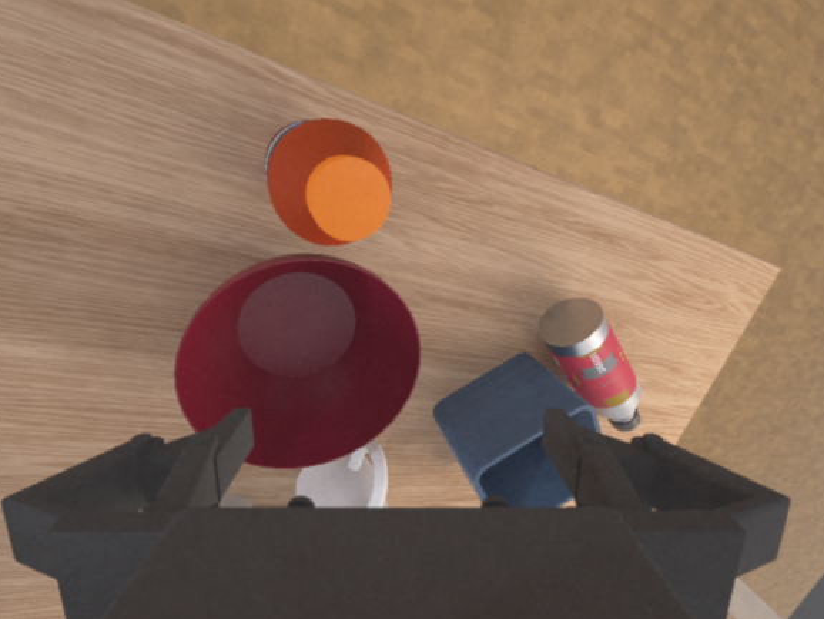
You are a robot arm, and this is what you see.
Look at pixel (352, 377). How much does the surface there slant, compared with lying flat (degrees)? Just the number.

56

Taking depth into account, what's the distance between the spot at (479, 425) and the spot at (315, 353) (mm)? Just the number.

145

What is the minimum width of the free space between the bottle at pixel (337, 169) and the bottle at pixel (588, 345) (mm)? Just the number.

207

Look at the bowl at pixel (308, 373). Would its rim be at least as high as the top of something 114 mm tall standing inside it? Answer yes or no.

No.

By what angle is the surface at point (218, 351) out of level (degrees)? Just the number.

57

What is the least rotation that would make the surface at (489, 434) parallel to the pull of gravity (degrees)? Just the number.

0

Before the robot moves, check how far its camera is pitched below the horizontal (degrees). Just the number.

59

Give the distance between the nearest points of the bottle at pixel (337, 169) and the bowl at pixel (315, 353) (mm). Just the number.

14

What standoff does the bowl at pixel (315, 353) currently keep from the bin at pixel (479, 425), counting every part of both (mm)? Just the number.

80

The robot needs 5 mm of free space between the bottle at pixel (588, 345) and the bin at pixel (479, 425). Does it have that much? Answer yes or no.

Yes.

